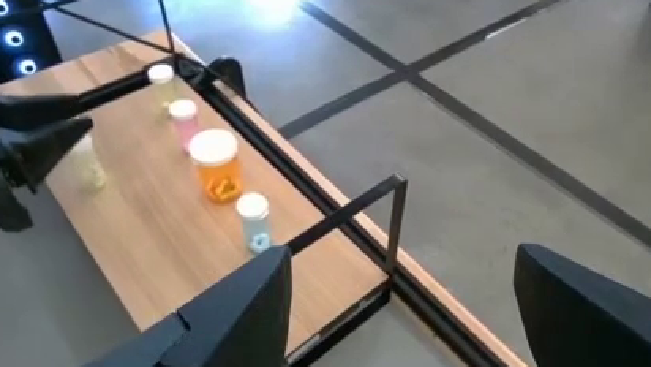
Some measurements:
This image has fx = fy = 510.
In this photo, of pixel (375, 67) and pixel (11, 105), the one closer to the camera is pixel (11, 105).
From where the picture was taken, pixel (556, 89) is about 6.8 ft away.
Pixel (293, 5) has a depth from the camera of 8.4 ft.
The photo places pixel (381, 68) at a depth of 7.1 ft.
